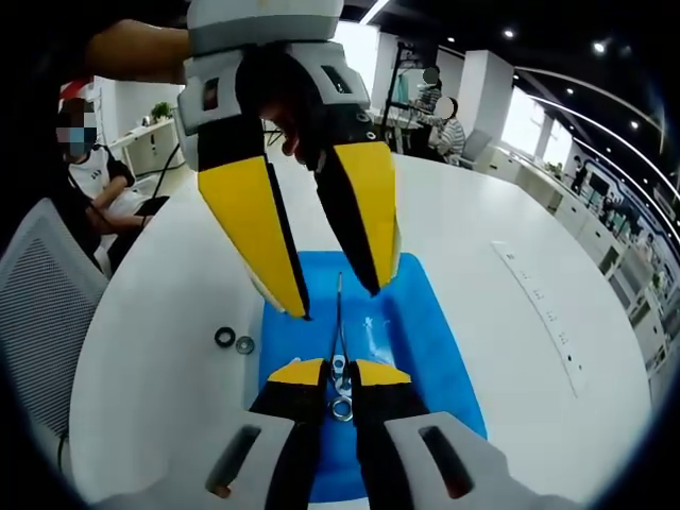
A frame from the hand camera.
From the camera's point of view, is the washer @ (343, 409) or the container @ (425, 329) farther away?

the container

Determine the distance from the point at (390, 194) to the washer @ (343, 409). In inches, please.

roughly 5.6 in

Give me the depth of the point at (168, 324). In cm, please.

roughly 15.8 cm

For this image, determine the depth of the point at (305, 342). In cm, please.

roughly 17.2 cm

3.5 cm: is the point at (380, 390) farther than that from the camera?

yes

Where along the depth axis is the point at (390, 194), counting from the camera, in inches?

roughly 2.8 in

